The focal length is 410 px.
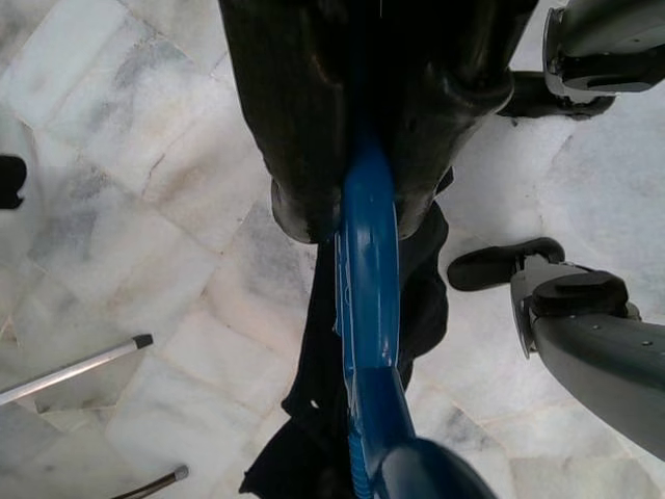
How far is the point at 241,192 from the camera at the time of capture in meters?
0.775

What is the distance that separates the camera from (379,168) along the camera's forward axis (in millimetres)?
67

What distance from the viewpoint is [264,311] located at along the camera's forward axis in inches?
31.96

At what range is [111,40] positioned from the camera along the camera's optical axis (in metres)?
0.758

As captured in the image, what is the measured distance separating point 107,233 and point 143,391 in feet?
1.131

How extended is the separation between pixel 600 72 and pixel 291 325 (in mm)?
627

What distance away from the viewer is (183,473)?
0.903m

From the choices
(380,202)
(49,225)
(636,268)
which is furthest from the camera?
(49,225)

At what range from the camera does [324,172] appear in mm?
67

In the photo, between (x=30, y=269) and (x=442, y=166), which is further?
(x=30, y=269)

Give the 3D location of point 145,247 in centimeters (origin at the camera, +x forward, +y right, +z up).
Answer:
(81.9, -37.3, 1.5)

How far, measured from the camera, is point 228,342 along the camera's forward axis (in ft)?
2.744

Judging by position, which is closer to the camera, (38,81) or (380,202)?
(380,202)

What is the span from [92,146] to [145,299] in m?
0.319

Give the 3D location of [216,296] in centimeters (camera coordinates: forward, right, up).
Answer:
(82.0, -23.2, -8.2)

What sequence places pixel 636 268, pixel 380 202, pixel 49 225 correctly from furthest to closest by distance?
pixel 49 225, pixel 636 268, pixel 380 202

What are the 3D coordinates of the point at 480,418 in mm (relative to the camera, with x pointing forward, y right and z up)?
(779, 280, -309)

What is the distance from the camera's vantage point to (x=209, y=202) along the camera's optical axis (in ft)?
2.580

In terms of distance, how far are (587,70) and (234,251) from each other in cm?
62.3

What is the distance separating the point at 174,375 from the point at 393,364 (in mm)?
889

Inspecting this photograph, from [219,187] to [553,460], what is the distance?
0.816 metres

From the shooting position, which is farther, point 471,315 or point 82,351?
point 82,351

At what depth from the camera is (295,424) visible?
199mm
